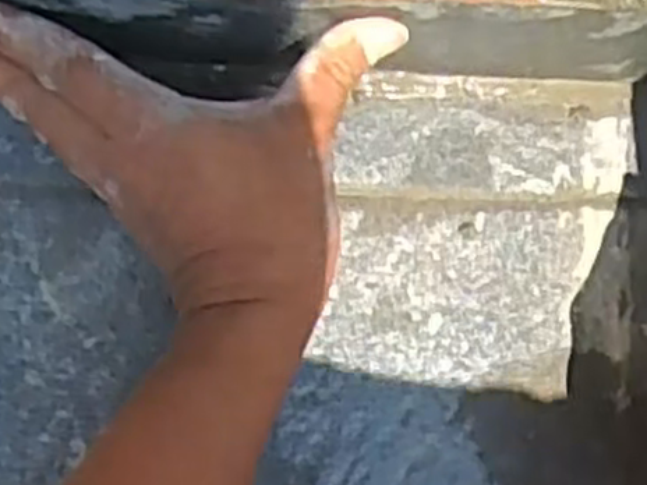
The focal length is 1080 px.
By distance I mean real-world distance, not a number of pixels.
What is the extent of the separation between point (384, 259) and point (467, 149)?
0.059 m

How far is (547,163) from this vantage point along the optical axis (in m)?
0.457

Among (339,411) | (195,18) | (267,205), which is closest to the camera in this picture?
(267,205)

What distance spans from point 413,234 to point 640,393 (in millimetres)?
115

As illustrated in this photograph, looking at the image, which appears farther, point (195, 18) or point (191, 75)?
point (191, 75)

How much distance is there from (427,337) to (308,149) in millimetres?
109

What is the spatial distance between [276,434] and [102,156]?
13.4 centimetres

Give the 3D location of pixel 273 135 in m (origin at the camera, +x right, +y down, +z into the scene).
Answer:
(-0.017, -0.036, 0.365)

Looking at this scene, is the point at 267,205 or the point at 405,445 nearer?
the point at 267,205

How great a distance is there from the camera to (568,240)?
45.3 cm

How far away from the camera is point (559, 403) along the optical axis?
445 mm

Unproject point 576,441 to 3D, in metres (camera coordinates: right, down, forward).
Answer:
(0.104, 0.082, 0.445)

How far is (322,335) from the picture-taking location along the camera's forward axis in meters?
0.434

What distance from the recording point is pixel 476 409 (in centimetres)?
44.0

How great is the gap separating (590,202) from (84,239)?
8.28 inches

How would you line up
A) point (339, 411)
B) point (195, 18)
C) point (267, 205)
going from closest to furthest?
point (267, 205) → point (195, 18) → point (339, 411)

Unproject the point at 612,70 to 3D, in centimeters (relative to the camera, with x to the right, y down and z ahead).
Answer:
(11.9, -7.1, 44.6)

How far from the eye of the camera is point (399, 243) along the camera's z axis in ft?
1.449

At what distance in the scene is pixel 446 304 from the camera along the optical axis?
0.441 meters

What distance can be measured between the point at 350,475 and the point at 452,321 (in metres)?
0.075

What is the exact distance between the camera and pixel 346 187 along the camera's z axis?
442 mm

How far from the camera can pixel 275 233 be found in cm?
35.0

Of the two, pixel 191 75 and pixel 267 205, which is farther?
pixel 191 75
